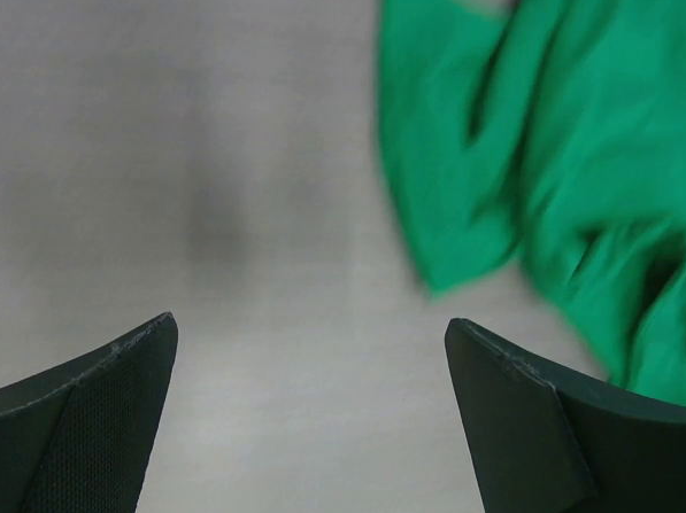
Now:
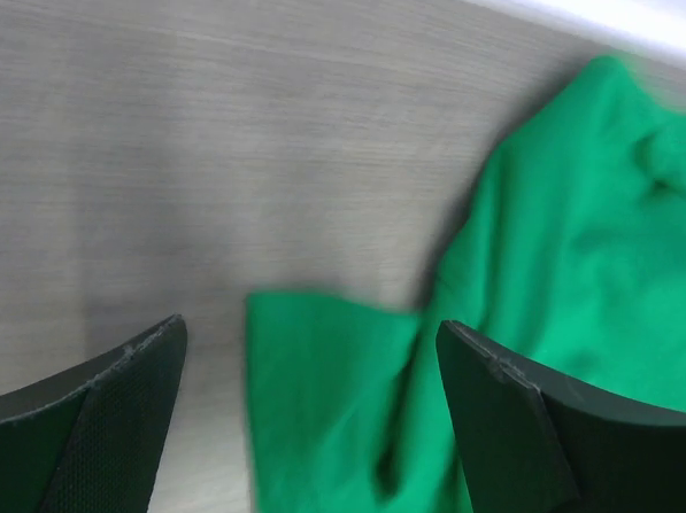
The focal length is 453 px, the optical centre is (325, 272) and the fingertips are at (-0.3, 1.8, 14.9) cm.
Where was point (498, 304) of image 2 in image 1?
[572, 6]
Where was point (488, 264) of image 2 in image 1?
out of view
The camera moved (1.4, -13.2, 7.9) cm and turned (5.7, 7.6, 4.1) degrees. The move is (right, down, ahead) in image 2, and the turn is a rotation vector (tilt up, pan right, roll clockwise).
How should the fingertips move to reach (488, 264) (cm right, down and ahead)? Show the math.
In image 1: out of view, so can't triangulate
Depth by eye ≈ 19.9 cm
Right of the camera = (x − centre x) × depth ÷ focal length = (488 − 325) × 19.9 ÷ 453 = 7.2 cm
Down from the camera = (y − centre y) × depth ÷ focal length = (264 − 272) × 19.9 ÷ 453 = -0.4 cm
From the fingertips = (right, down, depth) − fingertips = (7.2, -0.4, 19.9) − (-0.3, 1.8, 14.9) = (7.5, -2.2, 5.0) cm
Between the fingers? no
